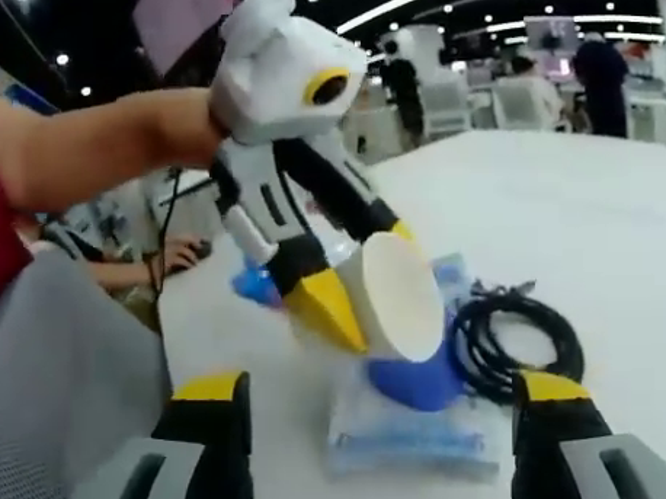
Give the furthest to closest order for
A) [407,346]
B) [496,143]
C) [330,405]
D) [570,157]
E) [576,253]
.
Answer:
[496,143], [570,157], [576,253], [330,405], [407,346]

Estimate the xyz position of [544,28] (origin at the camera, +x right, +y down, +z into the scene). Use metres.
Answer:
(2.009, -2.237, 1.927)

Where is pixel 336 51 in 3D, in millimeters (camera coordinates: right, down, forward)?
(-1, -97, 130)

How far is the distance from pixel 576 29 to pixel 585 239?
131.48 inches

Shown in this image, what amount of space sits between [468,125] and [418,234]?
8.812ft

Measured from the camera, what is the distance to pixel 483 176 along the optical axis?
56.6 centimetres

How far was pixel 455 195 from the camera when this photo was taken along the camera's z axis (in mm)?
514

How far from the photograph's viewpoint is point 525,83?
1.853 metres

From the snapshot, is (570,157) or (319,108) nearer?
(319,108)

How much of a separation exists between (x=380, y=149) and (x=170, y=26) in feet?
14.021

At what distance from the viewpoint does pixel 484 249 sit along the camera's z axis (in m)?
0.339

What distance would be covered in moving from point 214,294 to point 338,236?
214mm

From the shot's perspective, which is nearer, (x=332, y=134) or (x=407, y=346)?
(x=407, y=346)

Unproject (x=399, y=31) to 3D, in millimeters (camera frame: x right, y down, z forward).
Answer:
(1050, -3944, 4466)

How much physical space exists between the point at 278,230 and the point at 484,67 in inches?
147.21

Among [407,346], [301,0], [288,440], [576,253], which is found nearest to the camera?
[407,346]

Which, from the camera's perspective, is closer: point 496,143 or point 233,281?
point 233,281

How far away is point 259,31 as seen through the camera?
119mm

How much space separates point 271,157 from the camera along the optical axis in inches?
6.39

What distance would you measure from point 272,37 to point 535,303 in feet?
0.881

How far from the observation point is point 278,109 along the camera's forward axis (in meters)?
0.139

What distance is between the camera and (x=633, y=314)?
16.6cm

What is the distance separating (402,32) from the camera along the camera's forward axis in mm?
4502
